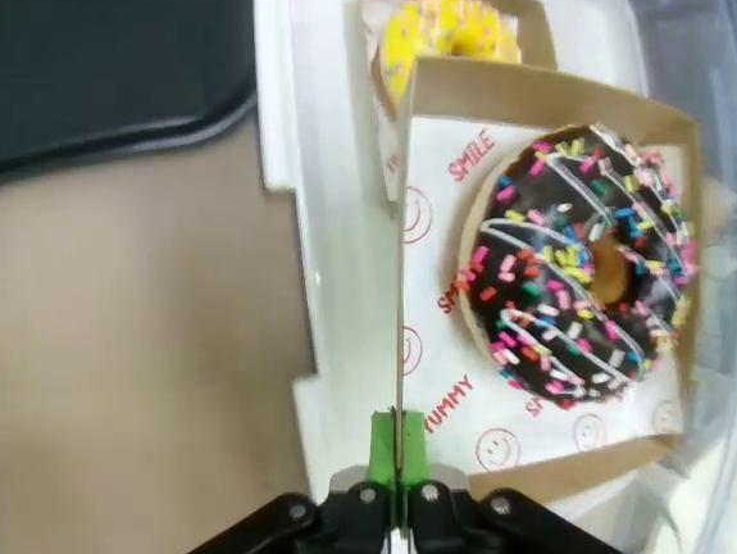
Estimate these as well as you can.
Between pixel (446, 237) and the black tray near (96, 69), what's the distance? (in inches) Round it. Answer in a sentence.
The actual distance between pixel (446, 237) and the black tray near (96, 69) is close to 8 in.

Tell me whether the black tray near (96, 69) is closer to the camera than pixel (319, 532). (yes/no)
No

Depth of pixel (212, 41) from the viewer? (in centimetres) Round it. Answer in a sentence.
From where the picture was taken, pixel (212, 41) is about 21 cm away.

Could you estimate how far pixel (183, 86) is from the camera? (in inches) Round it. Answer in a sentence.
Looking through the camera, pixel (183, 86) is about 8 in away.

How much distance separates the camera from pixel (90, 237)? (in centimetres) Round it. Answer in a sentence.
In camera coordinates, pixel (90, 237) has a depth of 21 cm.

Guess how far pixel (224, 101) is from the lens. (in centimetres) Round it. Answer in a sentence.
Measured from the camera, pixel (224, 101) is 22 cm away.

